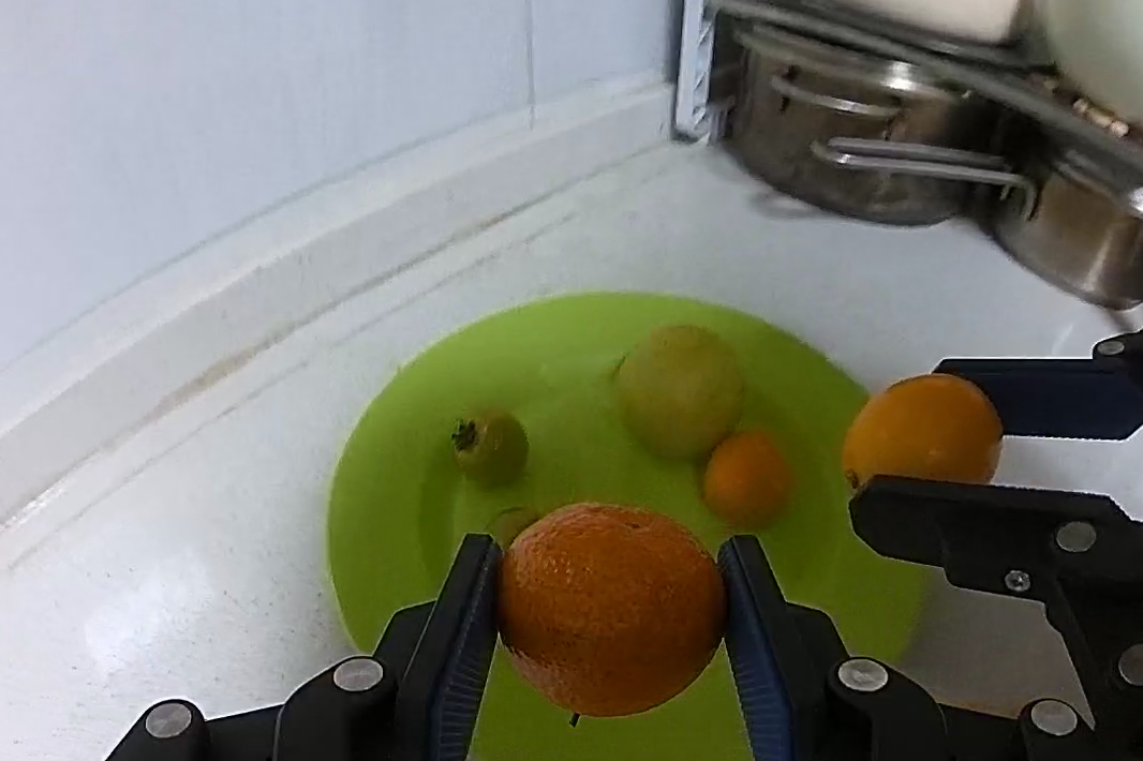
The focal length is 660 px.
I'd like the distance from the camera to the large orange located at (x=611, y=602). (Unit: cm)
9.5 centimeters

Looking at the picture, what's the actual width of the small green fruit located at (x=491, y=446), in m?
0.027 meters

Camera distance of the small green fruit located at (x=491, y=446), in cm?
23.3 centimeters

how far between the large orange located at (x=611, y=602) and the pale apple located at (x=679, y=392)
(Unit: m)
0.142 meters

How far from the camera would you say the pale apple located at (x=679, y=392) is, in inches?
9.2 inches

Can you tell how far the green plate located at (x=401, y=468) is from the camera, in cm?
23.8 centimeters

